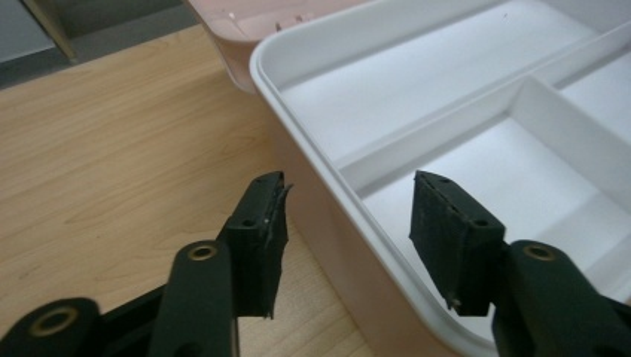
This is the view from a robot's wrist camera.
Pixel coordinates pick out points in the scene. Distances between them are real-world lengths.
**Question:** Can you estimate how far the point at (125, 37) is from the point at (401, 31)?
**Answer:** ~56.6 in.

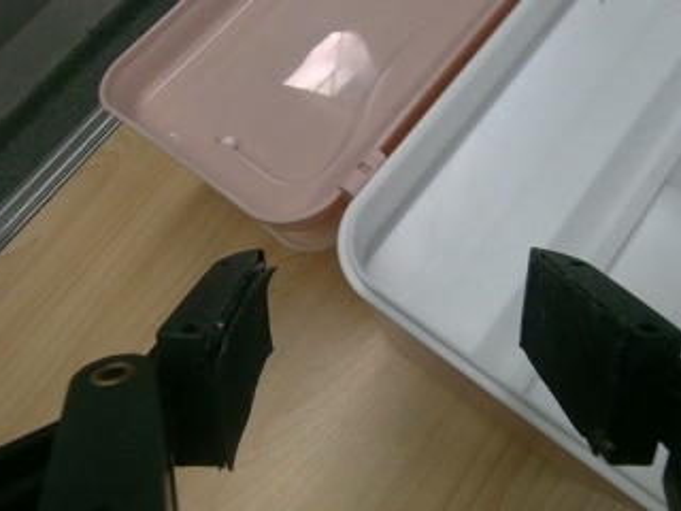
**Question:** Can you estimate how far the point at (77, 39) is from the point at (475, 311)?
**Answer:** ~56.0 in.

